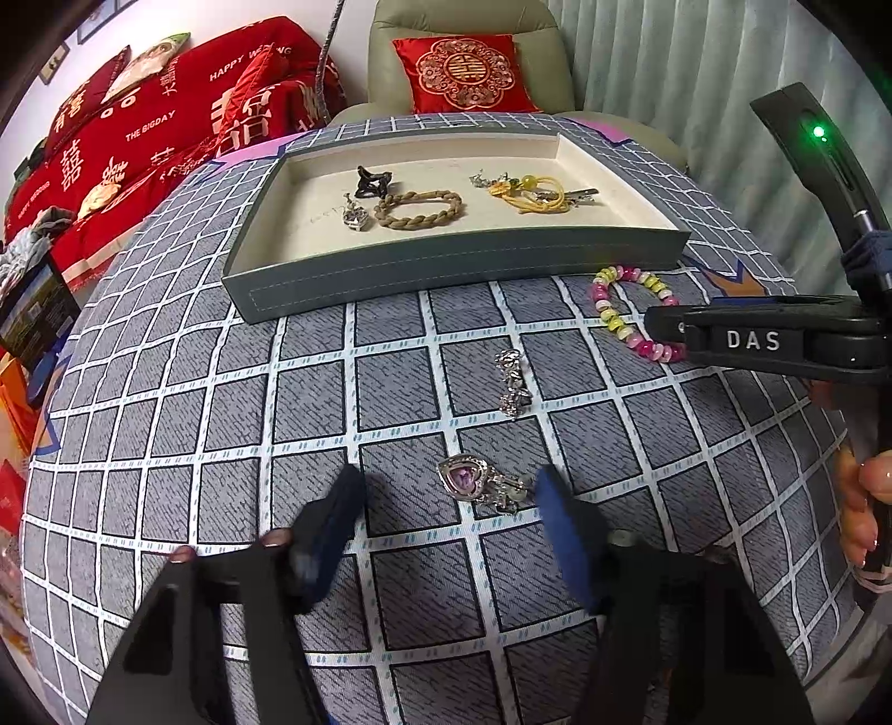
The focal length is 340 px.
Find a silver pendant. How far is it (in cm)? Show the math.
Pixel: (469, 477)
Endpoints: (477, 501), (489, 463)
Size in the image = sqrt((489 - 477)^2 + (501 - 463)^2) = 40 px
True size: about 1.5 cm
Distance = focal length * true size / size in the image = 340 * 1.5 / 40 = 12.8 cm
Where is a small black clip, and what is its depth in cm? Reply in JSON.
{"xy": [373, 184], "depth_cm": 23.4}
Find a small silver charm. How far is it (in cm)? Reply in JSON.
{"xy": [354, 217], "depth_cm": 21.3}
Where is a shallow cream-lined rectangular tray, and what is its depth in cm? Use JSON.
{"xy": [348, 265], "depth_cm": 15.5}
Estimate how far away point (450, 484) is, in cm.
12.2
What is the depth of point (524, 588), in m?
0.103
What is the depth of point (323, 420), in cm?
13.9
